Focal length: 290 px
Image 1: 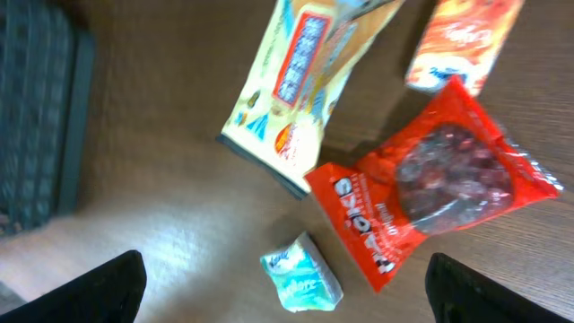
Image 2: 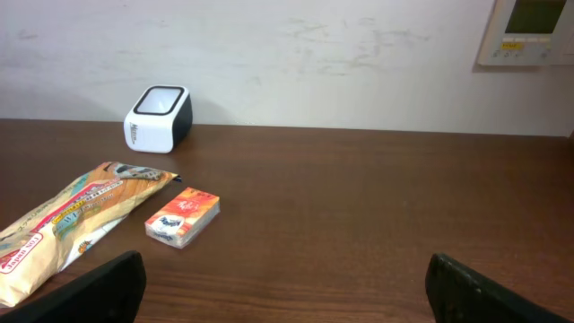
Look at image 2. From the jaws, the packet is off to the left as seen in the photo.
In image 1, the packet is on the right.
